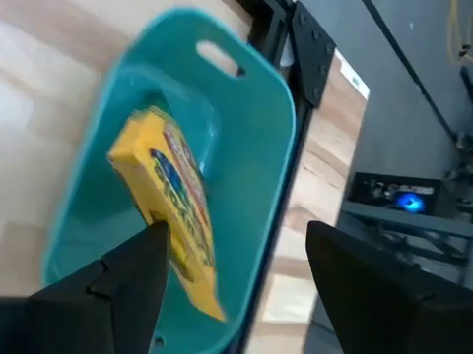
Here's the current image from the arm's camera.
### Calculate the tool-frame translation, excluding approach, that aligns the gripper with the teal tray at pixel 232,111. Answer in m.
0.004 m to the right, then 0.024 m up

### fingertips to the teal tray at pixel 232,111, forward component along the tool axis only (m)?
Approx. 0.108 m

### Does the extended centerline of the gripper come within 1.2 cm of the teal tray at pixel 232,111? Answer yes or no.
No

